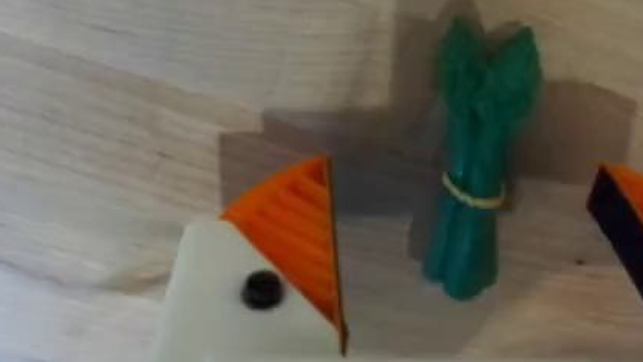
Along the camera's viewing axis, the vegetable @ (476, 169) is 18.3 centimeters out.
The distance of the vegetable @ (476, 169) from point (138, 96) is about 11.5 centimeters.
The camera depth at point (396, 317) is 23.9 centimeters.
Point (306, 101) has a depth from the camera of 19.3 centimeters.
From where the picture was taken, point (524, 155) is about 20.5 centimeters away.
